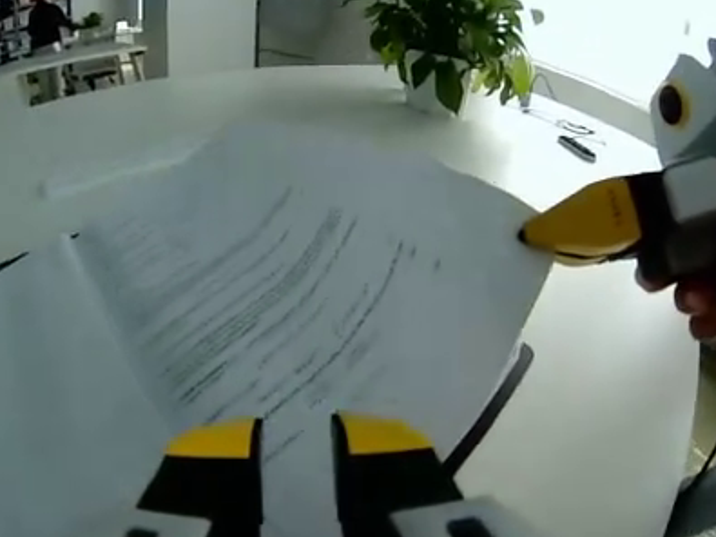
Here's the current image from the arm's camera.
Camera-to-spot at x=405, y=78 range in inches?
Around 26.7 inches
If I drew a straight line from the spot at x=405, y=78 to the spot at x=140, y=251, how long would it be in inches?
Around 24.3 inches
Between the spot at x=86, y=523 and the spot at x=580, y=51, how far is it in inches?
Around 98.9 inches
